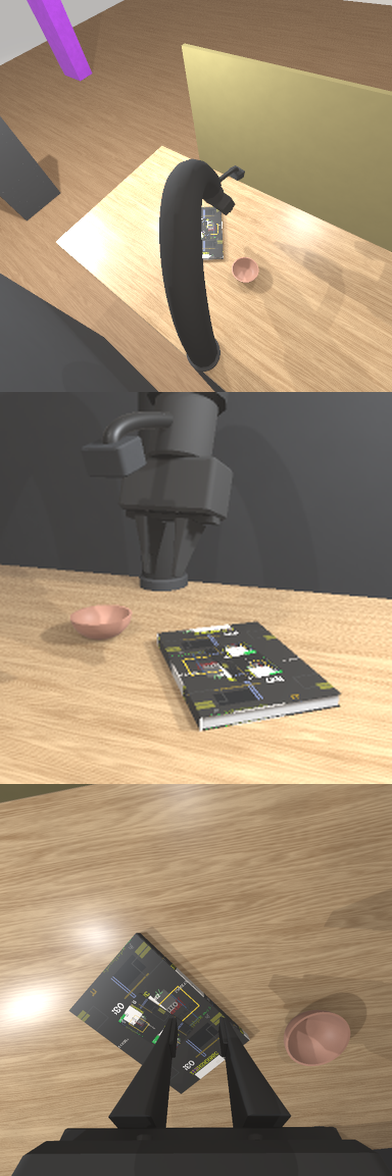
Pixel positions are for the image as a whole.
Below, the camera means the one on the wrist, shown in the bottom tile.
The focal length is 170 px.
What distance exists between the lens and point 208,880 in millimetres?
193

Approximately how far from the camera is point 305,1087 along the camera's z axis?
0.281m

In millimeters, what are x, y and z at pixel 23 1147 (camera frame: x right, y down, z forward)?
(-325, 316, 323)

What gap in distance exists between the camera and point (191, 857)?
187 mm

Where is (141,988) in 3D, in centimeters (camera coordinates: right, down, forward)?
(-6.9, 1.1, 21.6)

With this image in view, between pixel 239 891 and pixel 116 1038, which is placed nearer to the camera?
pixel 239 891

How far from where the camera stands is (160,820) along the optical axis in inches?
6.97

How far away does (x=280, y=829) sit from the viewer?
0.589 ft

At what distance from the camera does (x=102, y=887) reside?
0.195 metres

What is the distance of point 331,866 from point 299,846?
0.043m

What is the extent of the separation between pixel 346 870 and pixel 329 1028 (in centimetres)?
19.5

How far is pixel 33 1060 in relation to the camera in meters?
0.265

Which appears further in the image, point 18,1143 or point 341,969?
point 18,1143

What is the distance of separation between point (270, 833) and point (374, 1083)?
39.7cm

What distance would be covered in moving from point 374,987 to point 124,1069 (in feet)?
1.240

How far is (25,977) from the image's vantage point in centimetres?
22.6

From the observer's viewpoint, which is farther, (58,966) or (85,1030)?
(85,1030)
